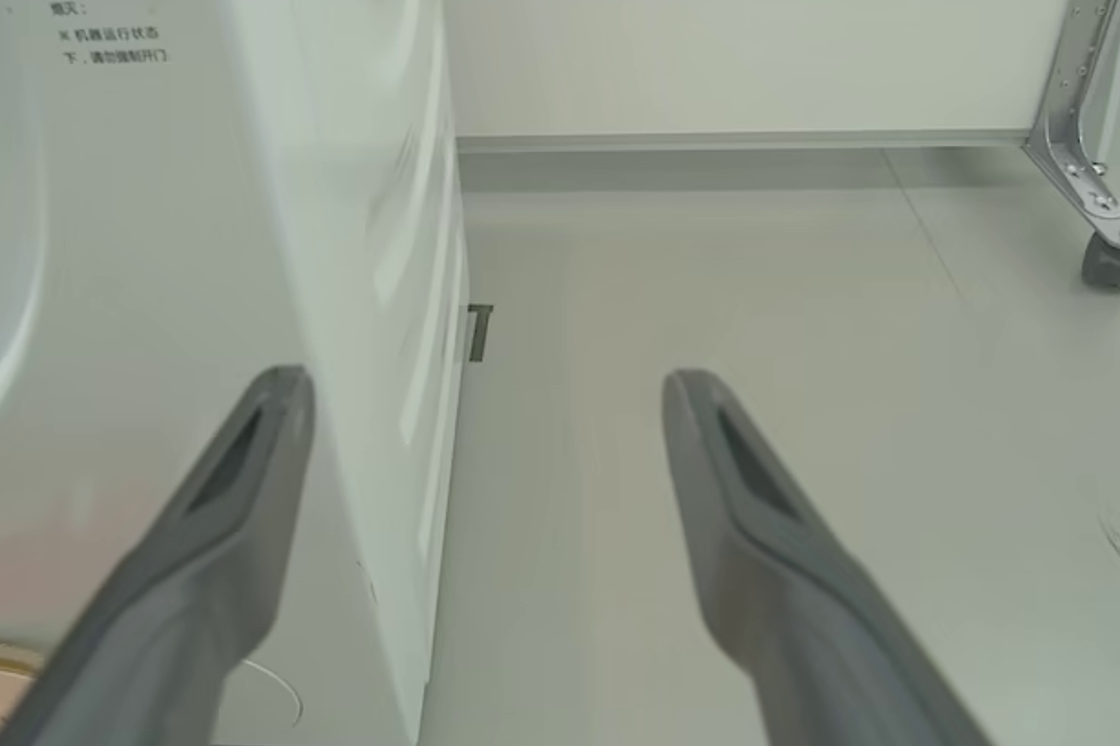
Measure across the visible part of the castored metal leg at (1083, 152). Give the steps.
True size ~ 24.4 cm
Opposite edges: (1064, 18), (1103, 286)
Size in pixels = sqrt((1103 - 1064)**2 + (286 - 18)**2) = 271 px
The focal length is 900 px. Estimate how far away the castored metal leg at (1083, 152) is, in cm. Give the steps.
Depth = focal length * true size / size in pixels = 900 * 24.4 / 271 = 81.0 cm
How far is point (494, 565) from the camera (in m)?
0.592
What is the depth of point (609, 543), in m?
0.600
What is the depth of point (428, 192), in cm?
55.3
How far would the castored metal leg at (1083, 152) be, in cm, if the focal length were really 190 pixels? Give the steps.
Depth = focal length * true size / size in pixels = 190 * 24.4 / 271 = 17.1 cm
